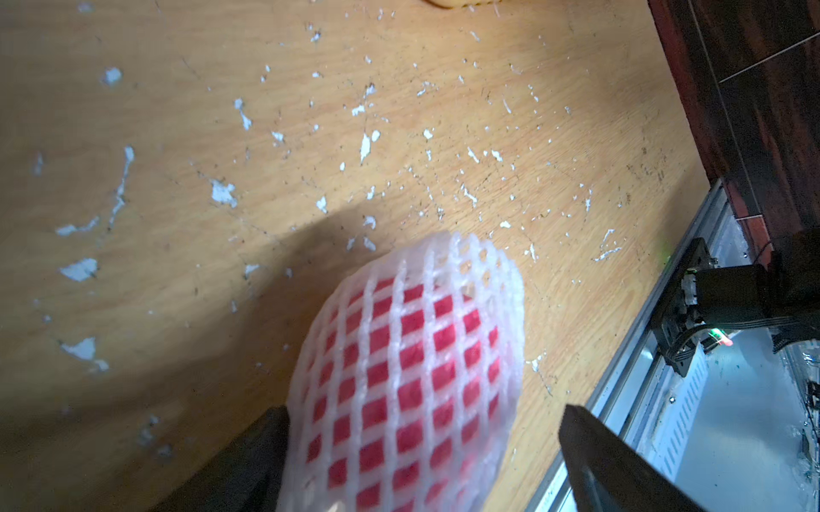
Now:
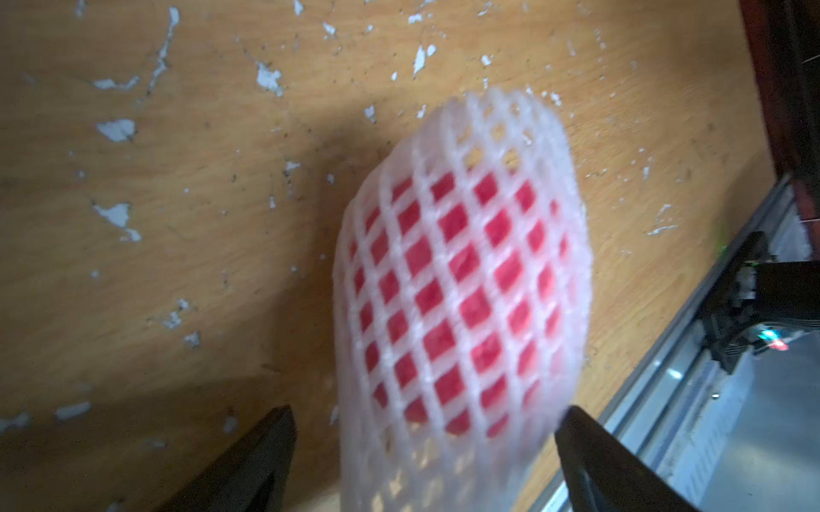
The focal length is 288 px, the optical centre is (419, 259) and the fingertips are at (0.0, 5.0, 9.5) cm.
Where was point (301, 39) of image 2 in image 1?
[252, 151]
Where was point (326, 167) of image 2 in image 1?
[283, 263]
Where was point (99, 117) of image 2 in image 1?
[62, 261]
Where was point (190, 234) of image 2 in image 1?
[157, 353]
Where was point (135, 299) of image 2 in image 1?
[107, 424]
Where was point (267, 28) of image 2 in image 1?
[218, 147]
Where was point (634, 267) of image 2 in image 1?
[585, 293]
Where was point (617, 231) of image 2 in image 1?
[566, 264]
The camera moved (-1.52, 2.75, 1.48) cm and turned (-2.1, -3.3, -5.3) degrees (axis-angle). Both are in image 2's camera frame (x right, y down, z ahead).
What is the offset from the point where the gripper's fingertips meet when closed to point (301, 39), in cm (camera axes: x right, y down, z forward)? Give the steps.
In image 1: (252, 151)
Lens distortion: small
Corrected for the turn = (252, 151) rotated by (2.1, 3.3, 5.3) degrees = (282, 128)
Parallax in y = 128 - 39 = 89 px
Pixels from centre = 128 - 259 = -131 px
Depth = (focal length * move down - pixels from centre * move ahead) / parallax = (288 * 2.75 - (-131) * 1.48) / 89 = (792 - (-193.88)) / 89 = 985.88 / 89 = 11.1 cm
Right of the camera: about -4.6 cm
Down from the camera: about -7.9 cm
Offset = (right, down, depth) - fingertips = (-4.6, -7.9, 11.1) - (0.0, 5.0, 9.5) = (-4.6, -12.9, 1.6) cm
Would closing now pinch that exact spot? no
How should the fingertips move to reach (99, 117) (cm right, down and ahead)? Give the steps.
In image 1: (62, 261)
Lens distortion: small
Corrected for the turn = (62, 261) rotated by (2.1, 3.3, 5.3) degrees = (102, 220)
Parallax in y = 220 - 117 = 103 px
Pixels from centre = 220 - 259 = -39 px
Depth = (focal length * move down - pixels from centre * move ahead) / parallax = (288 * 2.75 - (-39) * 1.48) / 103 = (792 - (-57.72)) / 103 = 849.72 / 103 = 8.2 cm
Right of the camera: about -9.1 cm
Down from the camera: about -3.8 cm
Offset = (right, down, depth) - fingertips = (-9.1, -3.8, 8.2) - (0.0, 5.0, 9.5) = (-9.1, -8.8, -1.3) cm
Would closing now pinch that exact spot? no
